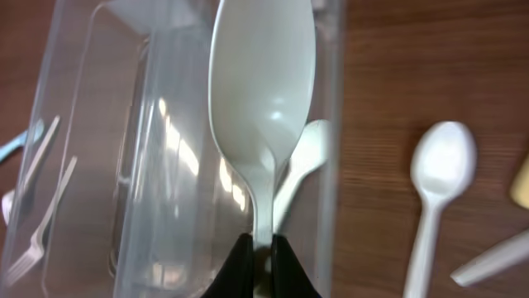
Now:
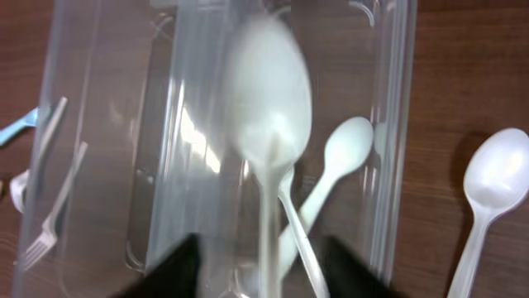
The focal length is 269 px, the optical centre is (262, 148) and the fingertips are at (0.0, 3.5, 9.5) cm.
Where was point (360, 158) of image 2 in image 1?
[323, 156]
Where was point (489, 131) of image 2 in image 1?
[429, 125]
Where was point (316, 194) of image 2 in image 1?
[284, 192]
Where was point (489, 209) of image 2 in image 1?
[439, 196]
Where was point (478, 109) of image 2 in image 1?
[421, 107]
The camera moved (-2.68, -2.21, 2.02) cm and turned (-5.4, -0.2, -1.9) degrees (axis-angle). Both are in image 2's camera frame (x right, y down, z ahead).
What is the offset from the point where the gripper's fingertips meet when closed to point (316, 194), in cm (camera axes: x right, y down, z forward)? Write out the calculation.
Same point in image 1: (284, 192)
Lens distortion: small
Without the rotation = (284, 192) rotated by (5.4, 0.2, 1.9) degrees = (284, 167)
Disparity in x = 284 - 316 = -32 px
Pixels from centre = 284 - 262 = 22 px
Depth = (focal length · move right - pixels from centre · move ahead) / disparity = (269 · (-2.68) - 22 · 2.02) / (-32) = (-720.92 - 44.44) / (-32) = -765.36 / (-32) = 23.9 cm
Right of the camera = (x - centre x) · depth / focal length = (316 - 262) · 23.9 / 269 = 4.8 cm
Down from the camera = (y - centre y) · depth / focal length = (194 - 148) · 23.9 / 269 = 4.1 cm
From the fingertips = (right, down, depth) - fingertips = (4.8, 4.1, 23.9) - (0.0, 3.5, 9.5) = (4.8, 0.6, 14.4) cm
Between the fingers? no
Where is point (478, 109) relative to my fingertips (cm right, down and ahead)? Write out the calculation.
Same point in image 1: (421, 107)
Lens distortion: small
Without the rotation = (421, 107) rotated by (5.4, 0.2, 1.9) degrees = (427, 86)
Disparity in x = 427 - 478 = -51 px
Pixels from centre = 427 - 262 = 165 px
Depth = (focal length · move right - pixels from centre · move ahead) / disparity = (269 · (-2.68) - 165 · 2.02) / (-51) = (-720.92 - 333.3) / (-51) = -1054.22 / (-51) = 20.7 cm
Right of the camera ≈ 16.9 cm
Down from the camera ≈ -3.0 cm
From the fingertips = (right, down, depth) - fingertips = (16.9, -3.0, 20.7) - (0.0, 3.5, 9.5) = (16.9, -6.5, 11.2) cm
Between the fingers? no
